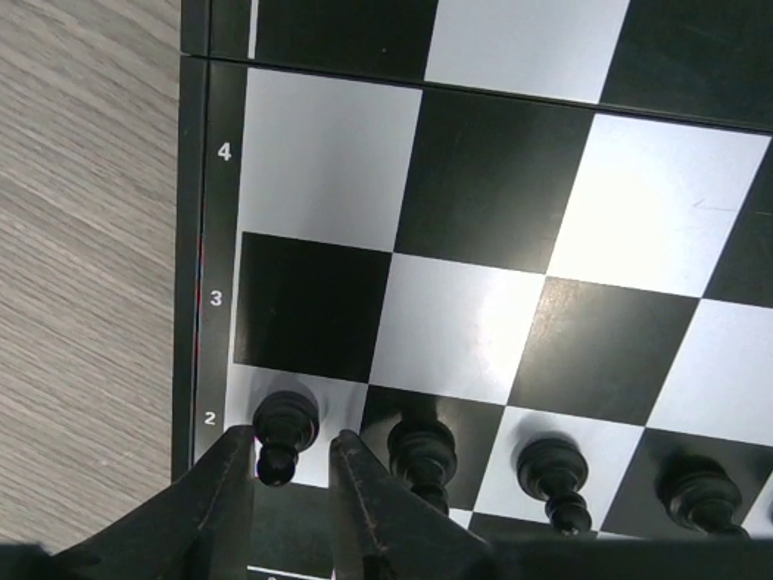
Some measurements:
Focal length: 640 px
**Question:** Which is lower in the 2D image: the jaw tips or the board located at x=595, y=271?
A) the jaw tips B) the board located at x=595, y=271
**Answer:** A

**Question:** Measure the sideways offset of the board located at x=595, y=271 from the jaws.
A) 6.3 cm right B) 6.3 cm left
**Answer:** A

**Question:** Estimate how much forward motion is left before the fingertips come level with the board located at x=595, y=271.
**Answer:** 1.4 cm

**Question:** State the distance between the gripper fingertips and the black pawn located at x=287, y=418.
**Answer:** 0.5 cm

